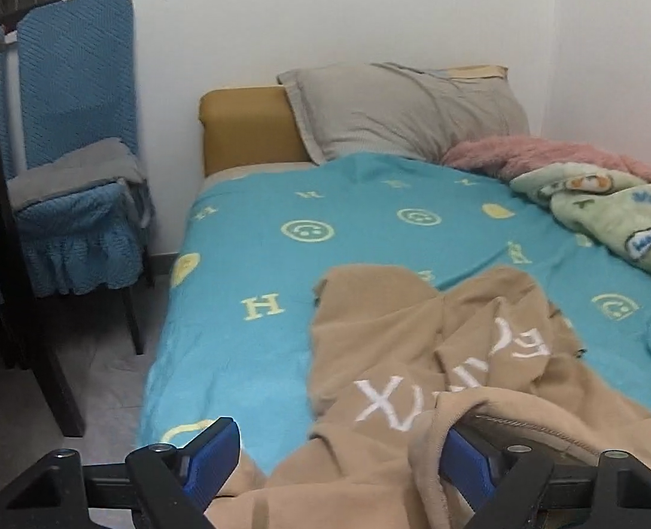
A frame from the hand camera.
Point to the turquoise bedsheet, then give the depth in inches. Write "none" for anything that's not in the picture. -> (366,215), 29.4 inches
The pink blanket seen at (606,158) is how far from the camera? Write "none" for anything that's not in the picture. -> 32.9 inches
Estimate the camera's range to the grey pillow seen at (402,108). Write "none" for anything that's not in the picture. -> 41.9 inches
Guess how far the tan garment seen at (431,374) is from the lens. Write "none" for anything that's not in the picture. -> 13.0 inches
